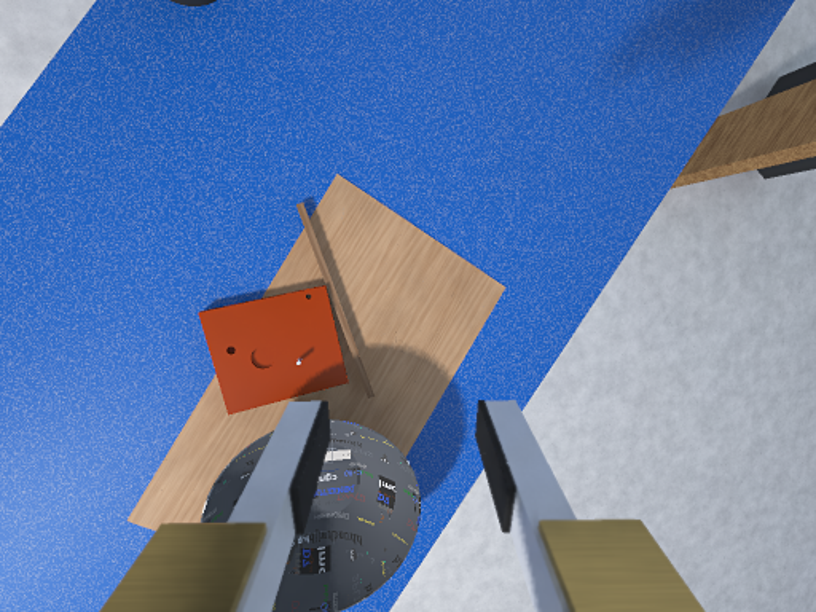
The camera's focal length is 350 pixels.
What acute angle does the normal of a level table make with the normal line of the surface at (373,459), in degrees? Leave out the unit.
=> 46
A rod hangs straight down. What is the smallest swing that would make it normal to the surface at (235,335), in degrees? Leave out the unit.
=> 0
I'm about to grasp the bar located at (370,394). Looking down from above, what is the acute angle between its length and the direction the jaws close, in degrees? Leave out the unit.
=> 71
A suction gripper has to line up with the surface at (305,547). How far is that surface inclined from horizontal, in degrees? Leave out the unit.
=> 46
